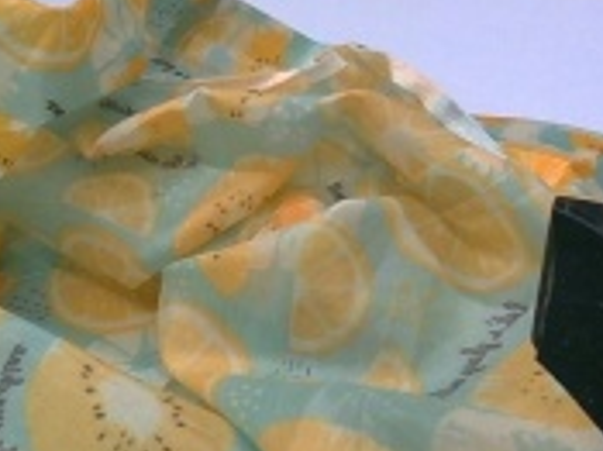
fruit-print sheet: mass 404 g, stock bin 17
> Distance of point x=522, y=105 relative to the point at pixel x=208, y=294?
0.208 meters
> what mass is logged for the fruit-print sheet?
404 g
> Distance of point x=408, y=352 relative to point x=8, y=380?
0.093 meters
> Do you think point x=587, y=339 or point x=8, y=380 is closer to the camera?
Point x=587, y=339
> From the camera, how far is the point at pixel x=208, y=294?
0.195 meters
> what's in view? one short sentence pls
A crumpled teal sheet printed with fruit slices, a dark object at the right edge, and a pale background.
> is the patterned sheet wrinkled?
yes, it's wrinkled
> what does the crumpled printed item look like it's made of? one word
fabric
